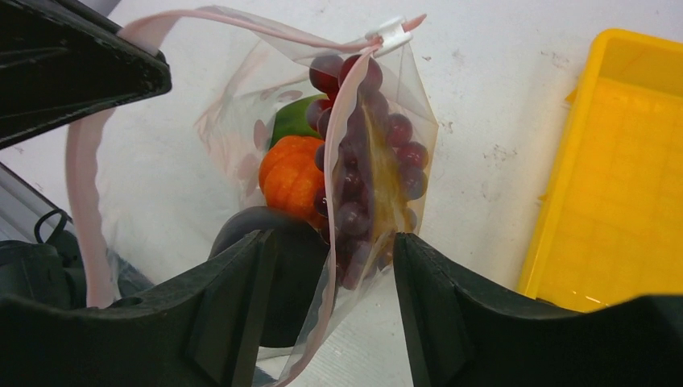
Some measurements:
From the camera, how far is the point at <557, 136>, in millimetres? 402 mm
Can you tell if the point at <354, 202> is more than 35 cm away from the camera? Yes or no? no
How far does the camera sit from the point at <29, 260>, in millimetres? 310 mm
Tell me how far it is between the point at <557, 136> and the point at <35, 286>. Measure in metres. 0.551 m
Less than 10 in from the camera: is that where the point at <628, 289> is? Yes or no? no
